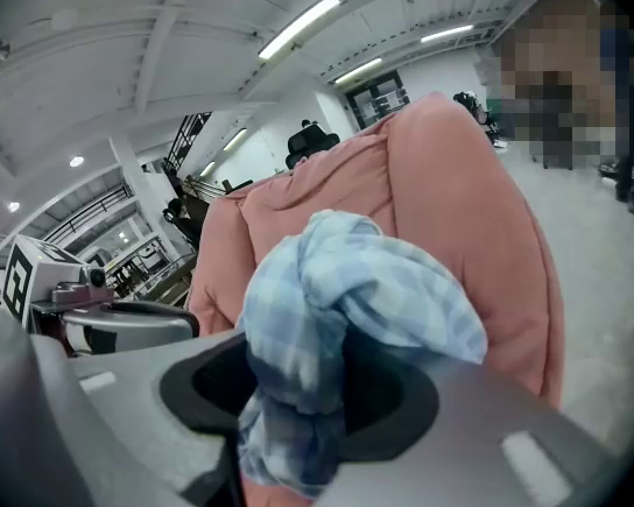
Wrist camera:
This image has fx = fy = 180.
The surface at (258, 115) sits 142.3 inches from the camera.
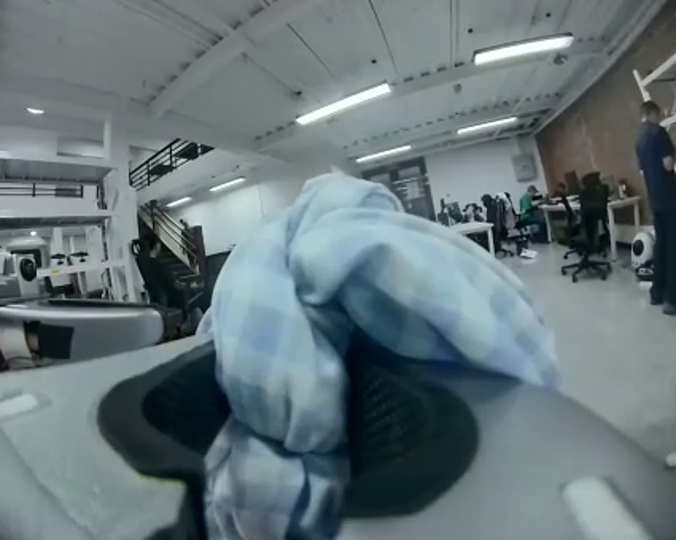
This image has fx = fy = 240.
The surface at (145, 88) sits 62.8 inches from the camera.
